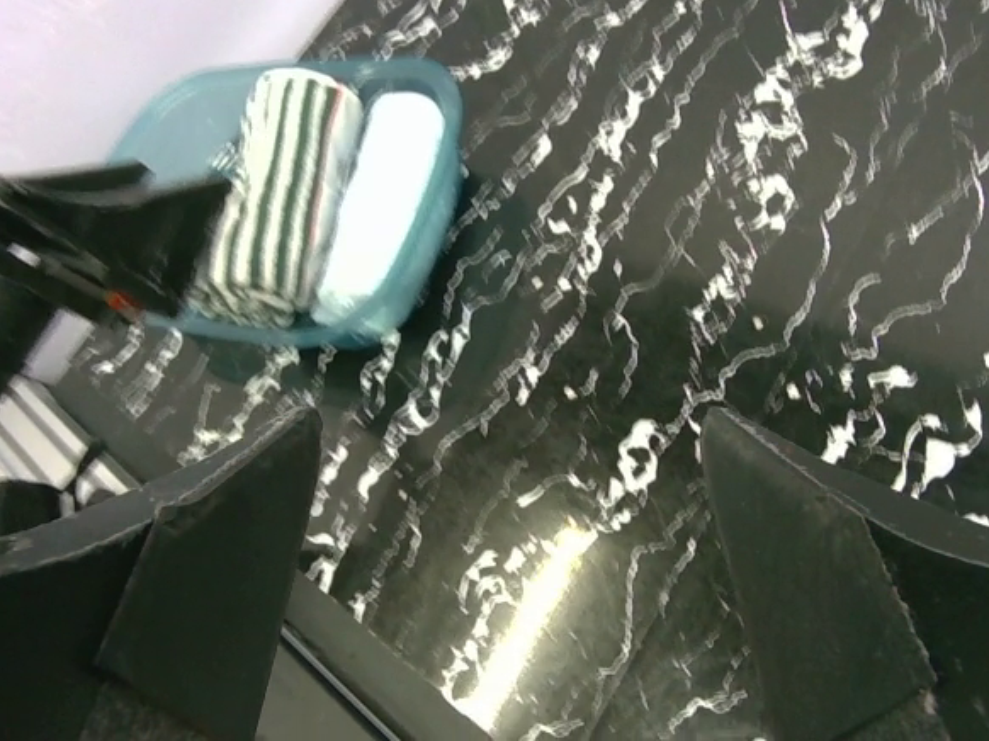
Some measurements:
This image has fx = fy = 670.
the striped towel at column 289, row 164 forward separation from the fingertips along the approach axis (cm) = 33.2
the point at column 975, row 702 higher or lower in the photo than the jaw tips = lower
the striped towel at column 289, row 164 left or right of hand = left
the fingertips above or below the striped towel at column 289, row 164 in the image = below
